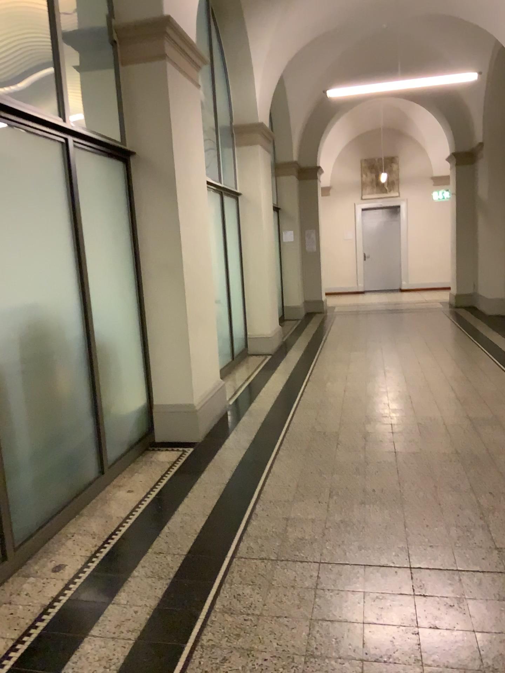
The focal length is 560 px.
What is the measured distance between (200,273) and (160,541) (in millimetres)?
2288

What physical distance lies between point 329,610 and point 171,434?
7.46 ft

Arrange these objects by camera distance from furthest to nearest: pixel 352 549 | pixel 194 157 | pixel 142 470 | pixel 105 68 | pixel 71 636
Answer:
pixel 194 157, pixel 105 68, pixel 142 470, pixel 352 549, pixel 71 636

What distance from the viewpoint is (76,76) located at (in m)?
3.97

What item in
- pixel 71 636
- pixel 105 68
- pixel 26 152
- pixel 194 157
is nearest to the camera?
pixel 71 636

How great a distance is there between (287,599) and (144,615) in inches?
22.5

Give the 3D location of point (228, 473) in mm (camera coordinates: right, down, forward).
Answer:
(-145, 925, 3596)

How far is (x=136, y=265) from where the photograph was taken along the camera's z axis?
13.9 feet

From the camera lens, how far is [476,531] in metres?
2.71

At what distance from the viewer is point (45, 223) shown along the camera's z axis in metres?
3.03

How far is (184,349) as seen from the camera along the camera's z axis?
4.23 m

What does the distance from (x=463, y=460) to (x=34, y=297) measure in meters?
2.74

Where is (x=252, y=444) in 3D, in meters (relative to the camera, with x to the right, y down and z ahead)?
(0.01, 0.84, 4.09)

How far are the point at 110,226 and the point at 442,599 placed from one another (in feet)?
9.79

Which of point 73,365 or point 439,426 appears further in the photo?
point 439,426

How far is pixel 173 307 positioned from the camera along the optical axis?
4.18 metres

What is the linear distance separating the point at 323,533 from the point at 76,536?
1261mm

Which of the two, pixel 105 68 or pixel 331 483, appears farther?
pixel 105 68

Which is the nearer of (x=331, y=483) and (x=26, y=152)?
(x=26, y=152)

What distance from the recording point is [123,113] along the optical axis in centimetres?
402

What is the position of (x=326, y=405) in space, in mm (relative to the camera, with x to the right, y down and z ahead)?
(653, 662, 4898)

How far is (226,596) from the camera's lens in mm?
2322

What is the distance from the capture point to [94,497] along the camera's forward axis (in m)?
3.35
